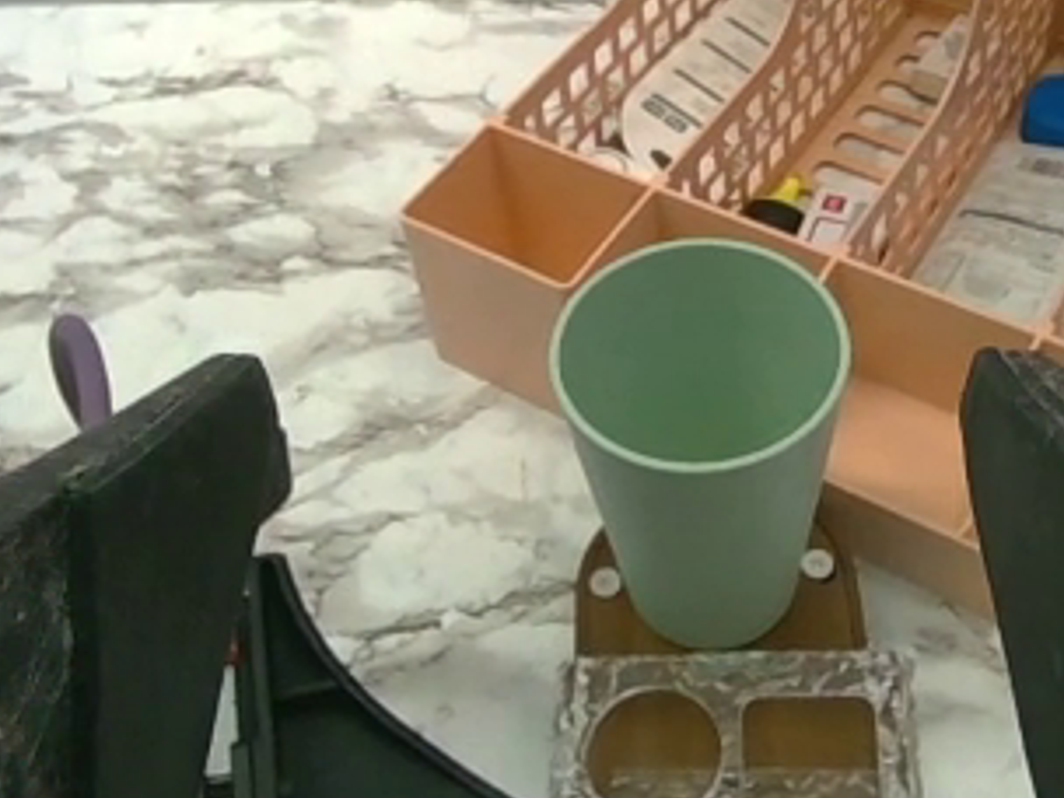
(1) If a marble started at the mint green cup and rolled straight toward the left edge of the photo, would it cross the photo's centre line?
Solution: Yes.
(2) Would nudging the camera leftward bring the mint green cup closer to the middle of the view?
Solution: No.
